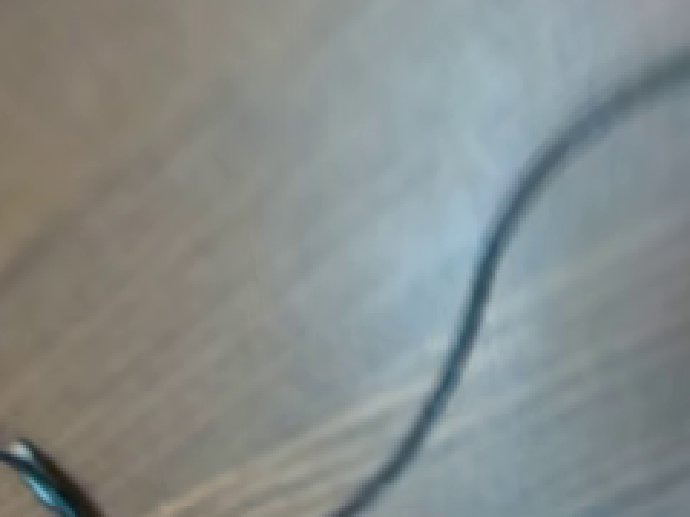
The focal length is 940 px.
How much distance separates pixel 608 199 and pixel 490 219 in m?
0.037

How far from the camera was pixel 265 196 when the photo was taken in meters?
0.335

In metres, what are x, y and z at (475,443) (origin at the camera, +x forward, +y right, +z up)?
(0.323, 0.043, -0.063)

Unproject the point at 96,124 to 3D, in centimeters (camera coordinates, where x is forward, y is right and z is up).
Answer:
(35.0, -9.6, 5.1)

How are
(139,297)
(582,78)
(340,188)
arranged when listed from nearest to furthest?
(582,78) → (340,188) → (139,297)

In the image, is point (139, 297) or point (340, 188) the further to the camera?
point (139, 297)

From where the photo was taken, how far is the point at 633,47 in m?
0.299

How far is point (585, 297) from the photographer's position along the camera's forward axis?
0.309 m

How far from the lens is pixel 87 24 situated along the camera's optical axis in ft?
1.141

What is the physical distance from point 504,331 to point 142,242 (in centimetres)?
13.7

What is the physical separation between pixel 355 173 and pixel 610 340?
0.327ft

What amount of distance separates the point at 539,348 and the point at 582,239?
0.038 m

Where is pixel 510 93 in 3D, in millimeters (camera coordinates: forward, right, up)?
(310, 52, 53)

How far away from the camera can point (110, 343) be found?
14.07 inches

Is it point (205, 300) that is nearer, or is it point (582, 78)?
point (582, 78)

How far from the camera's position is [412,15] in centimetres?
31.6

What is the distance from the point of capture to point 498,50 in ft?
1.016

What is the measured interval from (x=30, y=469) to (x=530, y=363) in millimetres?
206

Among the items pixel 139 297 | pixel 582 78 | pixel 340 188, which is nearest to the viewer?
pixel 582 78

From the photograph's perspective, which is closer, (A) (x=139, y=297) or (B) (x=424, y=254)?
(B) (x=424, y=254)

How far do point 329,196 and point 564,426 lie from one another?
110 millimetres

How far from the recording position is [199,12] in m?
0.335

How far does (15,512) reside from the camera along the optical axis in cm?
37.6
